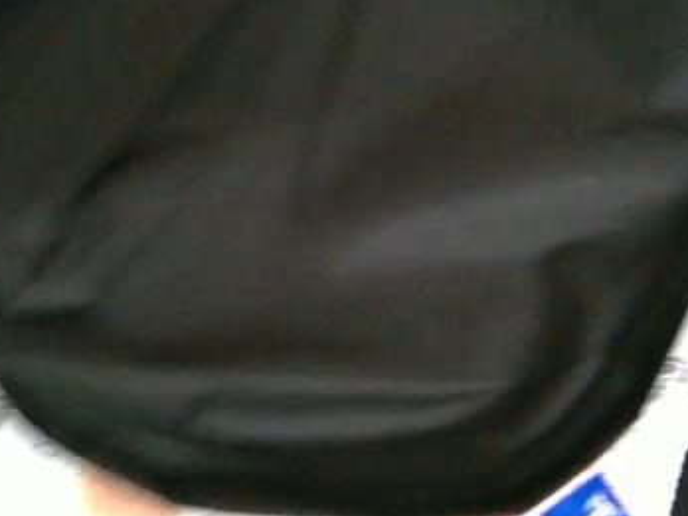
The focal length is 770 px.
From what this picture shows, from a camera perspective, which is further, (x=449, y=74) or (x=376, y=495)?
(x=449, y=74)

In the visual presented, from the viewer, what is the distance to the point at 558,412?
0.255 meters

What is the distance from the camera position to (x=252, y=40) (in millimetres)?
267

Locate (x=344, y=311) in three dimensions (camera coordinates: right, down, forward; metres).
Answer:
(0.000, 0.017, 0.253)

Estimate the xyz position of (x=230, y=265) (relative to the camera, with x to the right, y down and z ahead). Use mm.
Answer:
(-37, 2, 249)

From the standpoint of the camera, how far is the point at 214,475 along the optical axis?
0.805ft

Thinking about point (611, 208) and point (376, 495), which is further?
point (611, 208)

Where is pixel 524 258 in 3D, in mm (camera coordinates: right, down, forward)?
(62, 0, 273)

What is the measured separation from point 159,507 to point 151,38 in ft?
0.594

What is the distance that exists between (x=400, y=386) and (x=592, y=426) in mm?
63

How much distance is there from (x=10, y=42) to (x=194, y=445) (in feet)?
0.484

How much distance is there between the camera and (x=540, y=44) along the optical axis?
270 millimetres

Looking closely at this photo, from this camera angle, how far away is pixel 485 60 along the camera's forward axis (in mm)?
274

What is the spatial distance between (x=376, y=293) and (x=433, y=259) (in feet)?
0.079

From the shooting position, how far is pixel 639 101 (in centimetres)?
28.1

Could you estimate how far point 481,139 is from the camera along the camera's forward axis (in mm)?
272

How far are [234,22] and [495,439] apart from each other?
166 millimetres

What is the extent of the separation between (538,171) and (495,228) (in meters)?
0.025

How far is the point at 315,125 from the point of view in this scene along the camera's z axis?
267 mm

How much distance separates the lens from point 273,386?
23.8cm
